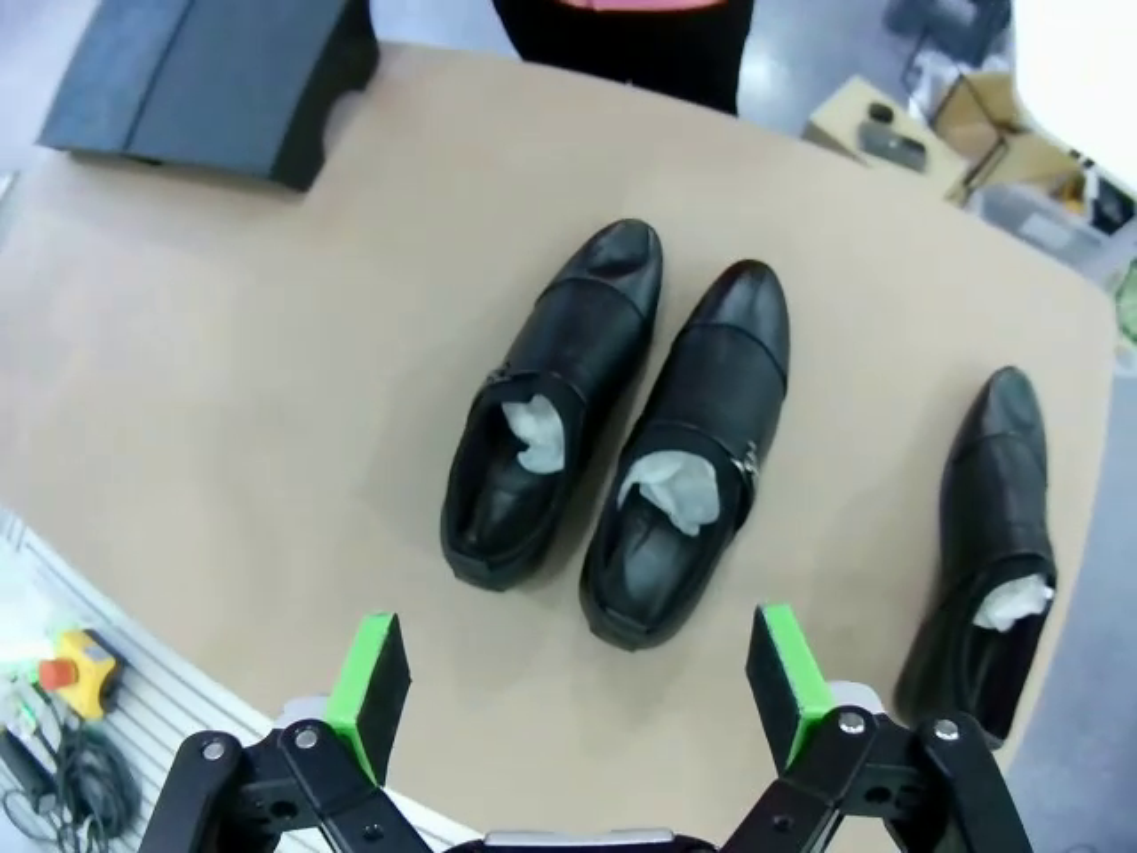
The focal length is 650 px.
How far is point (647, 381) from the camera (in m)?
0.46
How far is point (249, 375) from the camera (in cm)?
48.9
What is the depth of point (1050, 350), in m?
0.42
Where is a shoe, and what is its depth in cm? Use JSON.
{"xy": [542, 407], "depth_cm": 38.6}
